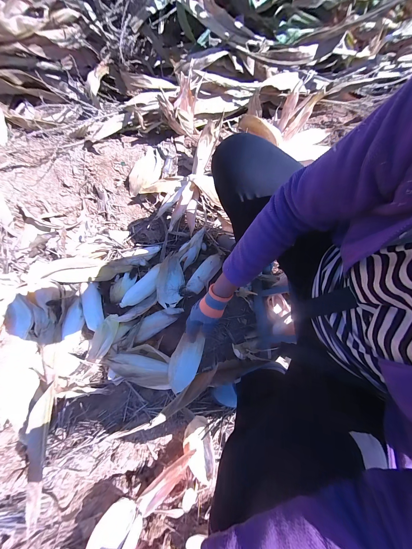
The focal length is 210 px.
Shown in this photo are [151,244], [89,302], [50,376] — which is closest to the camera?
[50,376]

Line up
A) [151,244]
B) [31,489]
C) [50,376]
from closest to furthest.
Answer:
[31,489], [50,376], [151,244]

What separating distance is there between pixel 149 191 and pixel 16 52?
2.455 feet

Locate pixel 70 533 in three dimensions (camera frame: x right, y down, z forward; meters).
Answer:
(-0.357, 0.682, 0.550)

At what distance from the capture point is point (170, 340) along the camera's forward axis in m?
0.70

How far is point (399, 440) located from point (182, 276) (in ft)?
2.10

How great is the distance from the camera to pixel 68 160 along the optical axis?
0.75 m

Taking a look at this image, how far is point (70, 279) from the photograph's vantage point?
68.0 centimetres

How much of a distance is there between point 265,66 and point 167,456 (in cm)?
139.1

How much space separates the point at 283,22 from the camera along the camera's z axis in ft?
2.73

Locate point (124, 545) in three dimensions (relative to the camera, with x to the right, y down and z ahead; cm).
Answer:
(-19.3, 64.1, 49.5)

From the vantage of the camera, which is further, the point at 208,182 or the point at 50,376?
the point at 208,182

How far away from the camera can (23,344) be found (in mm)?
685

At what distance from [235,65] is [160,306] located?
97.9cm

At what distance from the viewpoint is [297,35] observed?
0.86 metres

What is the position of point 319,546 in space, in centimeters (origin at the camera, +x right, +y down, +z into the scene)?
(10.6, 25.4, 19.6)

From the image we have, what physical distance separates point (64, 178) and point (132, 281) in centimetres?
44.6

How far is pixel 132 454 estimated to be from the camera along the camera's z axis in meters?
0.58

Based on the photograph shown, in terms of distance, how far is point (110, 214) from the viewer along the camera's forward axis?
0.81 metres

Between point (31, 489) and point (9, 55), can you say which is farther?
point (9, 55)

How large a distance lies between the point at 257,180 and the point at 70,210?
28.15 inches

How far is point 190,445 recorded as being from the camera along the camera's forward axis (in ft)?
1.86

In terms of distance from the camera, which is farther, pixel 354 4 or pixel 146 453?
pixel 354 4
